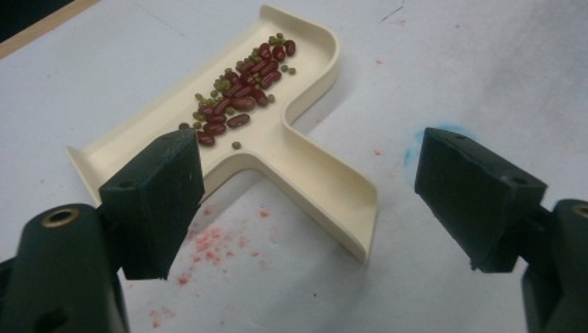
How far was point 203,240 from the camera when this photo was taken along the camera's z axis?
15.7 cm

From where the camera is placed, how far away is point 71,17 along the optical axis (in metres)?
0.35

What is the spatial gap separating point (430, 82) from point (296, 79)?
0.281 ft

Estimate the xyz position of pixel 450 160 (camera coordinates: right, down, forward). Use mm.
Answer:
(46, -2, 89)

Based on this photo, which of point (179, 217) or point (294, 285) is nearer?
point (179, 217)

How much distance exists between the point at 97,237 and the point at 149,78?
0.694 feet

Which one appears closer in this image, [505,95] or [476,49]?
[505,95]

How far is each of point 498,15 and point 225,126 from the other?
197 mm

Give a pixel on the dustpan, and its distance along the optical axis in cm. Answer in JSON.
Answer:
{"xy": [278, 147], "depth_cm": 17.9}

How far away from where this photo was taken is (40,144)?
0.22 meters

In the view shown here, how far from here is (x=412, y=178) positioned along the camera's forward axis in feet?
0.50

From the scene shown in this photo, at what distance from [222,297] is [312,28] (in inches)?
7.18

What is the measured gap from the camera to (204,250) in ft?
0.51

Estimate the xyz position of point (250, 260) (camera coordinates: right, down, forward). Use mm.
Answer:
(-21, 46, 147)

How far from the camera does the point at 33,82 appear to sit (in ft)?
0.89

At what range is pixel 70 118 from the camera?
23.5 cm

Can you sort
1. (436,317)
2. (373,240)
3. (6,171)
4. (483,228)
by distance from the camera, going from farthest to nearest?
(6,171) > (373,240) > (436,317) > (483,228)

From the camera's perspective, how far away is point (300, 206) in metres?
0.16
